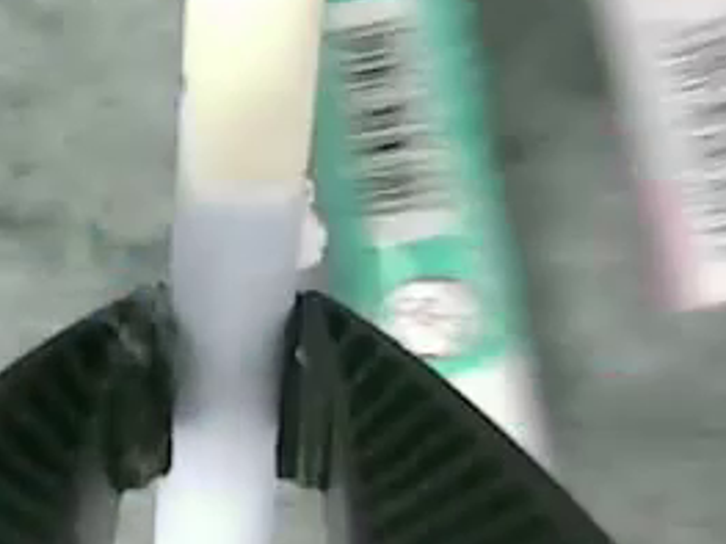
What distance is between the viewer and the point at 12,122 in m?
0.15

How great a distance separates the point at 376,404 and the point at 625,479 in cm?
6.5

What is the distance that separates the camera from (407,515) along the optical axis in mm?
102

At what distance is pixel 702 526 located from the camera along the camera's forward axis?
0.17 metres

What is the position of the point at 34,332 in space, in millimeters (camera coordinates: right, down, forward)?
(-43, 8, 162)

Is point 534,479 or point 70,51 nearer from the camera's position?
point 534,479

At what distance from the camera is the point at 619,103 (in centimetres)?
15.2

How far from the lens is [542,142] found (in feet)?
0.50

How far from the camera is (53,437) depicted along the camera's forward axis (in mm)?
107

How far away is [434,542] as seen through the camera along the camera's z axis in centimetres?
9.9

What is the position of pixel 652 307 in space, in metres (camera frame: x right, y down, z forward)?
(0.037, 0.004, 0.162)

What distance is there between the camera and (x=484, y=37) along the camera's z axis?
0.486ft

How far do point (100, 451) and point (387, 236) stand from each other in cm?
4.3

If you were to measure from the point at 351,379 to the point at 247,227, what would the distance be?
0.02m

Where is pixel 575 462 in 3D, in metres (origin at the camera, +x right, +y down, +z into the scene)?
(0.028, 0.025, 0.170)

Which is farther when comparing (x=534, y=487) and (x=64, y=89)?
(x=64, y=89)

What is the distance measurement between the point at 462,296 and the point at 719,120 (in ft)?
0.11

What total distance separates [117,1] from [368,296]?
0.05 metres

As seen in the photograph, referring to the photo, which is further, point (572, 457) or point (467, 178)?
point (572, 457)

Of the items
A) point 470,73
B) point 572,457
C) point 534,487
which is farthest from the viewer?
point 572,457

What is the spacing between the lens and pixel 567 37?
0.15 m

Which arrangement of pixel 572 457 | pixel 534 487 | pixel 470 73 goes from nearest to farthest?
pixel 534 487 < pixel 470 73 < pixel 572 457

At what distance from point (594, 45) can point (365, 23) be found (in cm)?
3.4
